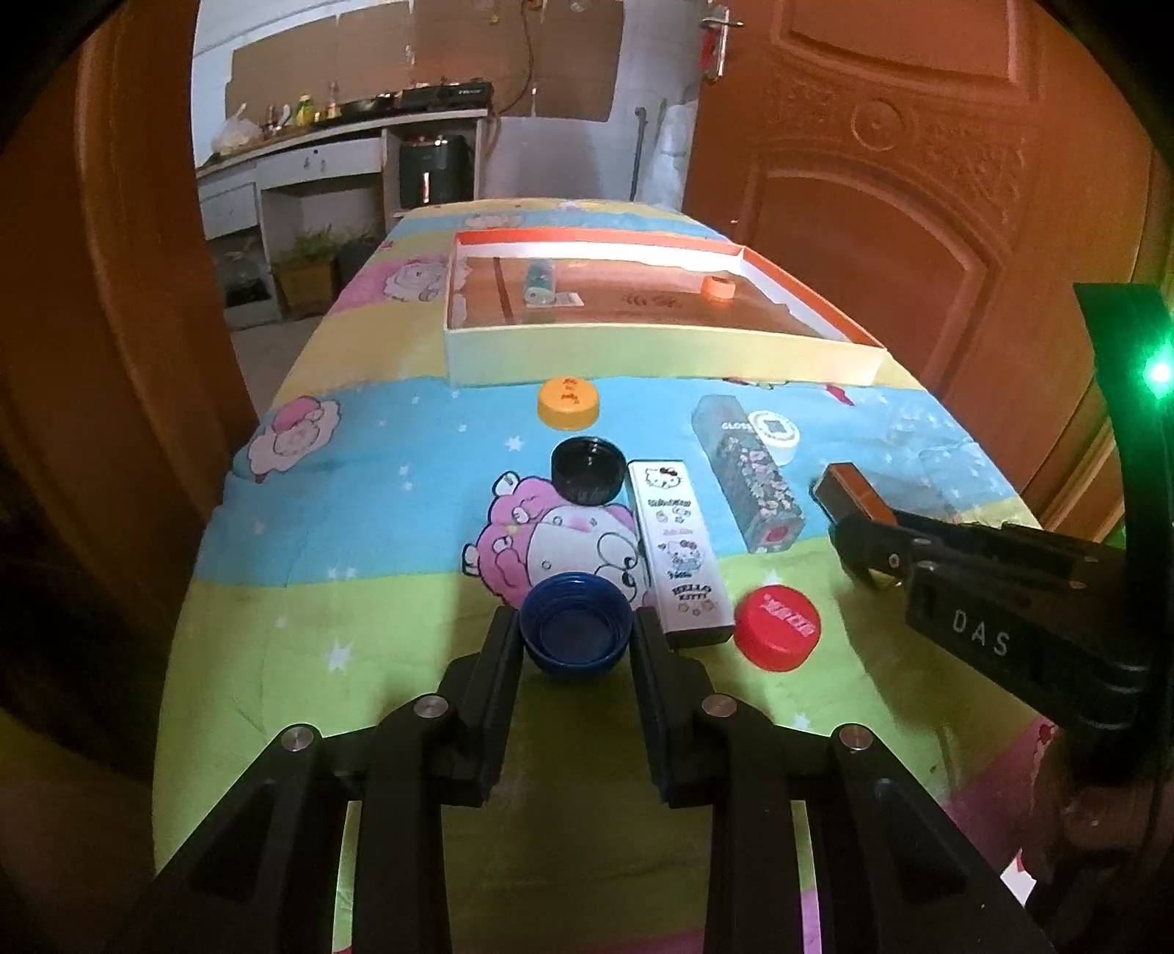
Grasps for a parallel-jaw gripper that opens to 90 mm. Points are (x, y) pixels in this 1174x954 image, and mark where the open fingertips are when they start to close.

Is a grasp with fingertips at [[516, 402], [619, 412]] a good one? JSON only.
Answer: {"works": true}

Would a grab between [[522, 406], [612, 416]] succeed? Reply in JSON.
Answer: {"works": true}

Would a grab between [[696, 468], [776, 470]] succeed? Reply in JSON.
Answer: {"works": true}

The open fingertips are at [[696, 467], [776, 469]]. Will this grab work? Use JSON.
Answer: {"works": true}

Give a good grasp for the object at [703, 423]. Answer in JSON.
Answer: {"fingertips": [[682, 474], [790, 470]]}

